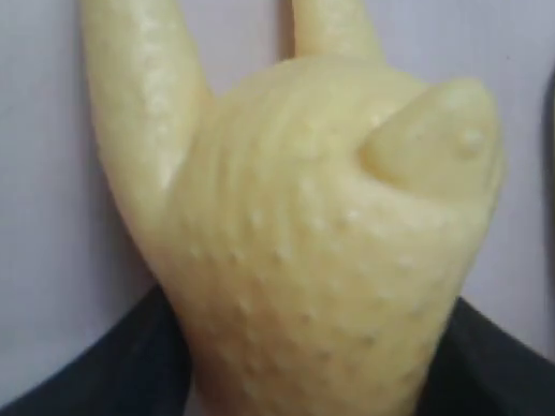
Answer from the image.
The camera depth at pixel x=97, y=243 is 0.144 m.
The camera depth at pixel x=453, y=332 is 0.089 m.
The camera depth at pixel x=261, y=211 is 0.080 m.
